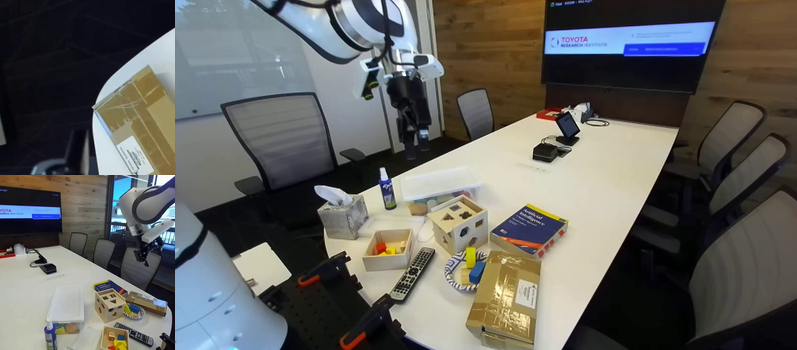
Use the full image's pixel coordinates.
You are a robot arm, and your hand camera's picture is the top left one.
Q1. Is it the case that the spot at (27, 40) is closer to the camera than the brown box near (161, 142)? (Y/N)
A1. N.

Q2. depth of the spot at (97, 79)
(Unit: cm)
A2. 163.2 cm.

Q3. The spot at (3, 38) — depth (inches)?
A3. 78.1 in.

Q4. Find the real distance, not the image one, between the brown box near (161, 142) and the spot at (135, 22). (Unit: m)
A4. 1.021 m.

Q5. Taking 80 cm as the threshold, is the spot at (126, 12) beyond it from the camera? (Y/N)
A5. Y.

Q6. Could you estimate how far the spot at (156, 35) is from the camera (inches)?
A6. 56.1 in.

